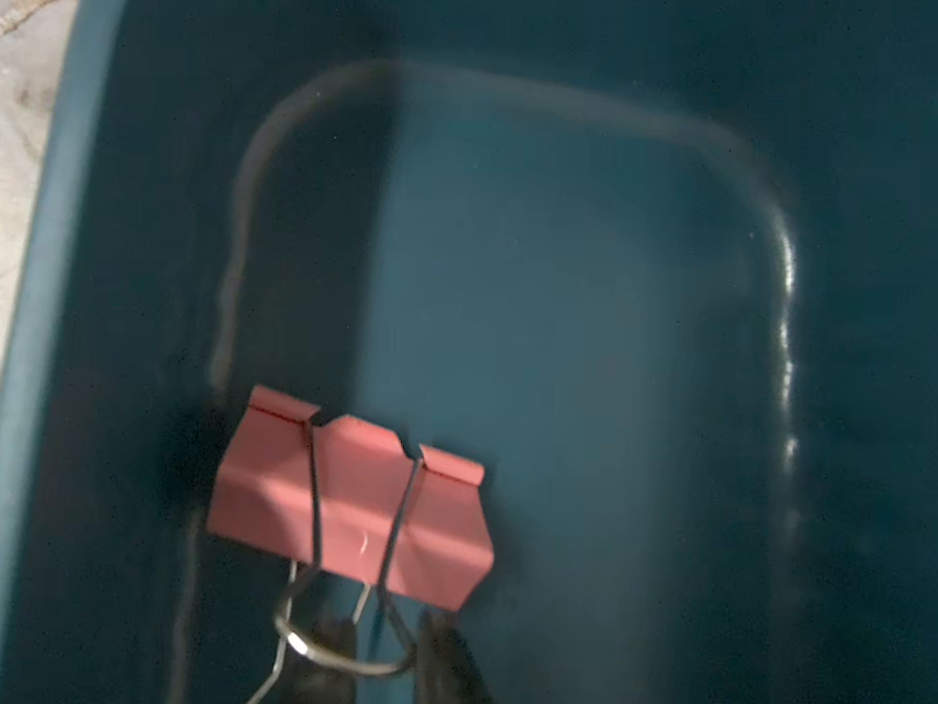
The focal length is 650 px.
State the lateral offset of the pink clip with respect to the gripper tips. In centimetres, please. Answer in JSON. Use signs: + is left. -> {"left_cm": 2.5}
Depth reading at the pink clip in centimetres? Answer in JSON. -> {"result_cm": 12.1}
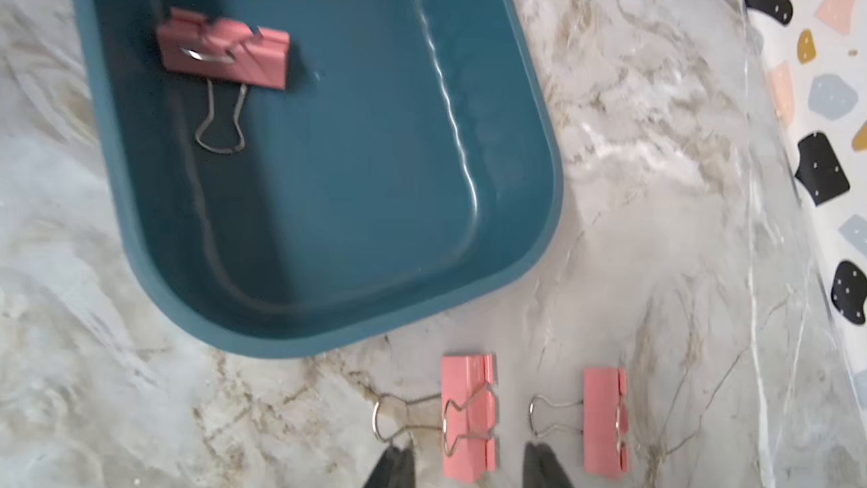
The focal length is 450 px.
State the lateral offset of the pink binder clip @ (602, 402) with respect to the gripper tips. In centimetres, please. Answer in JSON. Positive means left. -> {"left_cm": -7.1}
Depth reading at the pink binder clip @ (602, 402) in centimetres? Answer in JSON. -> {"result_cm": 24.7}
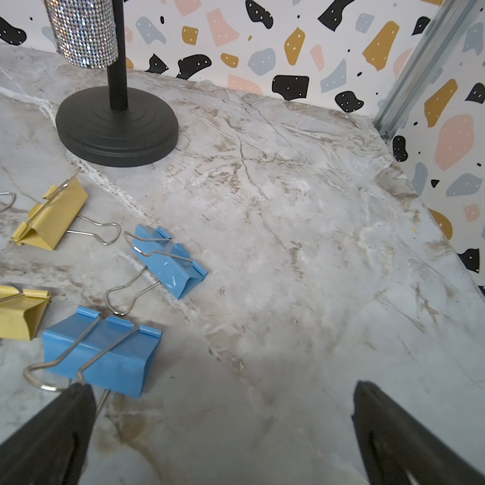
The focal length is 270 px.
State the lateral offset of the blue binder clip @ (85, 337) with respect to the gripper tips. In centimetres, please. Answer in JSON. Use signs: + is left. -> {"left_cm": 6.9}
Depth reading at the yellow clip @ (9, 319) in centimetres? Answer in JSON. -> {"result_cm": 13.7}
